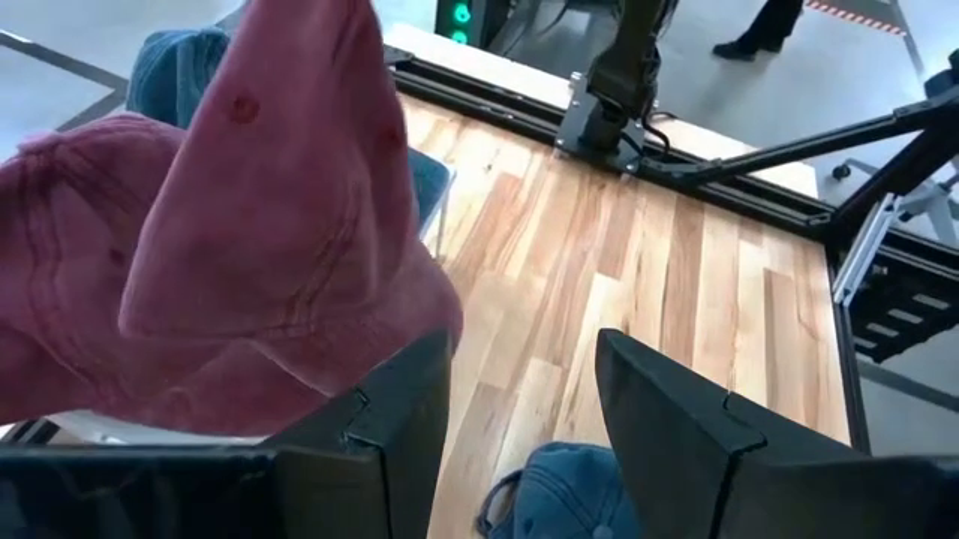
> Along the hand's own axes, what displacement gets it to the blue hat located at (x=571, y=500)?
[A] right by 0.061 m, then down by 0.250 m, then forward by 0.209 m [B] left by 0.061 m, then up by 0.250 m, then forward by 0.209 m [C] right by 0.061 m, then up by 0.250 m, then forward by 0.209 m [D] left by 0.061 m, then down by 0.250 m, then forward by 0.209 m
A
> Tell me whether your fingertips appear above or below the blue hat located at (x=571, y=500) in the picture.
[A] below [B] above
B
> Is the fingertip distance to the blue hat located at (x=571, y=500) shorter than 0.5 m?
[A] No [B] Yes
B
